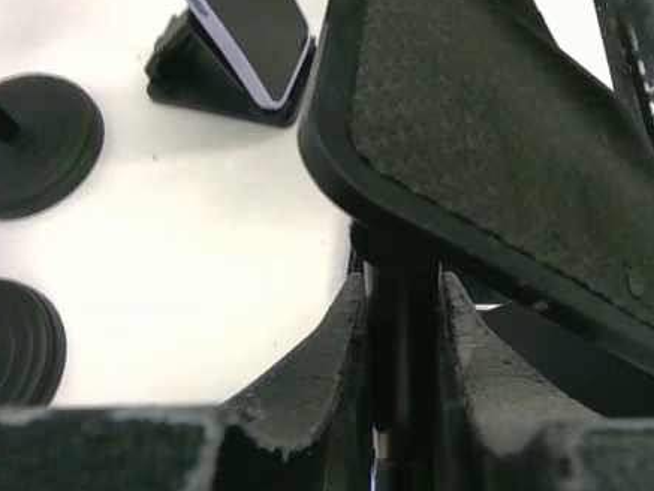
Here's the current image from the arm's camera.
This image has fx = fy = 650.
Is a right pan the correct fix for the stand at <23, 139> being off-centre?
No
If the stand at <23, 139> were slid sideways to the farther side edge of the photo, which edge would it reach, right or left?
Right
